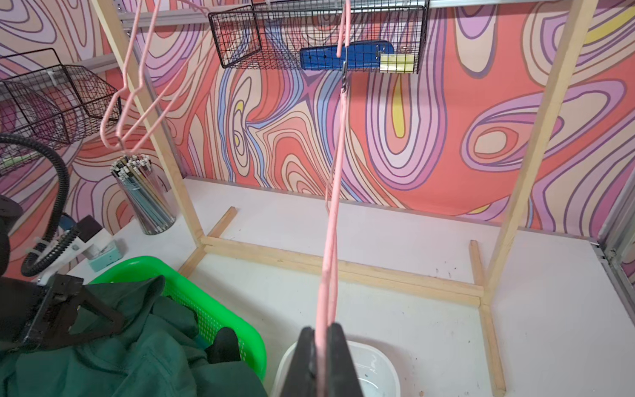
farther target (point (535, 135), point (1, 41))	point (1, 41)
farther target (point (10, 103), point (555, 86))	point (10, 103)
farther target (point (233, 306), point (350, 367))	point (233, 306)
